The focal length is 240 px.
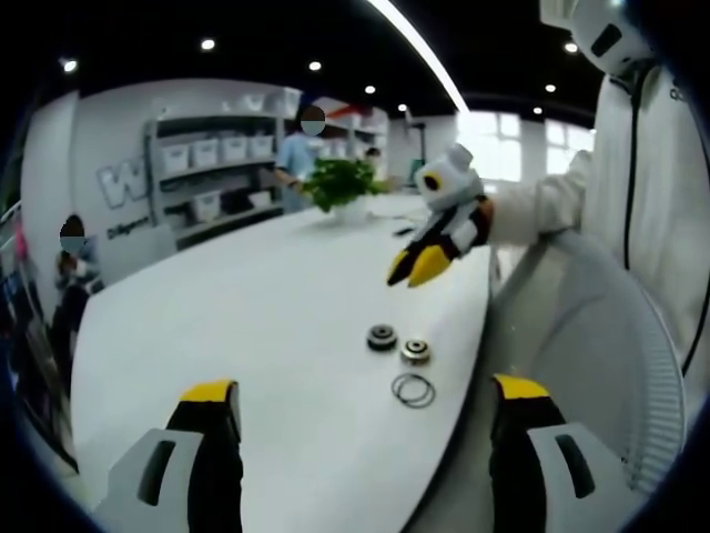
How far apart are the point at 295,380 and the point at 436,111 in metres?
5.60

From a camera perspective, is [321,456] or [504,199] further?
[504,199]

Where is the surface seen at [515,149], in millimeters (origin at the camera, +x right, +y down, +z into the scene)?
(3109, -2474, 3533)

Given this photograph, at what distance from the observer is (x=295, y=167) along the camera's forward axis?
1.63 meters

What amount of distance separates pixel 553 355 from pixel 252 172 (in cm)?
319.4

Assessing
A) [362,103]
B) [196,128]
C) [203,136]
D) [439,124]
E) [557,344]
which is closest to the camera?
[557,344]

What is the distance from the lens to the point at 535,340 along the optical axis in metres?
0.22

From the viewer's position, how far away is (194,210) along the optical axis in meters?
1.91

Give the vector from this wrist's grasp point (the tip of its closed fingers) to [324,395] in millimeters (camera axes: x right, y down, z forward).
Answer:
(-46, 86, 132)

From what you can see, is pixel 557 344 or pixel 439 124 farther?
pixel 439 124

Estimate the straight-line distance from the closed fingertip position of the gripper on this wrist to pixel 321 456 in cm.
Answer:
13.9

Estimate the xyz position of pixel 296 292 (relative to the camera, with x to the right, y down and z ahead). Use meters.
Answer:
(-0.135, 0.043, 0.485)

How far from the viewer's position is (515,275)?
0.36m

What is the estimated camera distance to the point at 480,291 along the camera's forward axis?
443 millimetres

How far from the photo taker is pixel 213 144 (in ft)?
5.46

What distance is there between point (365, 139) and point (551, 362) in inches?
177.48

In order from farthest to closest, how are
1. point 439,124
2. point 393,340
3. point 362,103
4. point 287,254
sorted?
point 439,124 → point 362,103 → point 287,254 → point 393,340

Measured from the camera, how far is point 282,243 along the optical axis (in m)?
0.83

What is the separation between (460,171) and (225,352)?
42.0 centimetres

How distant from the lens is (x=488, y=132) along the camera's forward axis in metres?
3.72

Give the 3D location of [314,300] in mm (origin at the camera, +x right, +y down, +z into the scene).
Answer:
(-90, 54, 451)

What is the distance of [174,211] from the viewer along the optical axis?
1.92 meters

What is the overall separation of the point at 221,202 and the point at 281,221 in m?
1.43

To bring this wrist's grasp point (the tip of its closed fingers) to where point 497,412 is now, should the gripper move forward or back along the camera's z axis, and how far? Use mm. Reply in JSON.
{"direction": "back", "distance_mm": 41}

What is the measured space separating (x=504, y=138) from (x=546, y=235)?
4951mm

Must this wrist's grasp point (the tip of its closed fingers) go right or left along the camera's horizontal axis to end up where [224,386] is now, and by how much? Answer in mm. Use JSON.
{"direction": "left", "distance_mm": 65}
